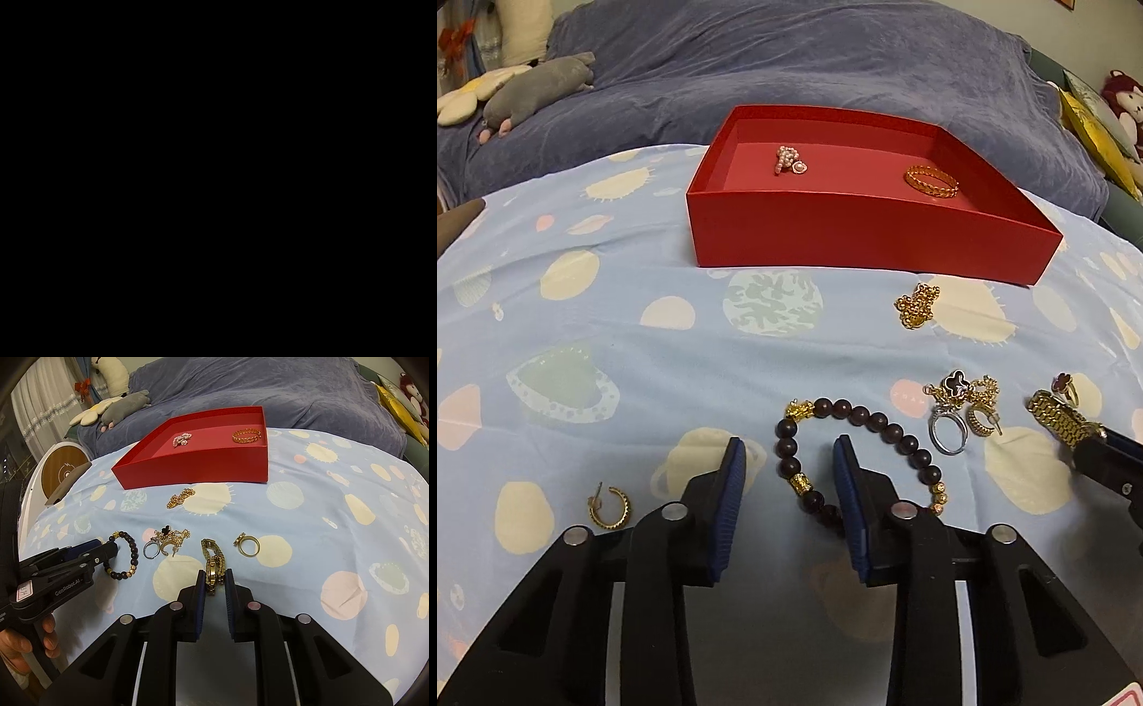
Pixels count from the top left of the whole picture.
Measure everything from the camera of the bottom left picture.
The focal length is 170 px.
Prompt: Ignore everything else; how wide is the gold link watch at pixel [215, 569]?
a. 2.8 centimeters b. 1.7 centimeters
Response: b. 1.7 centimeters

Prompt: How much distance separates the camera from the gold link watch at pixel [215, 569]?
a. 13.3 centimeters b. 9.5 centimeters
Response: a. 13.3 centimeters

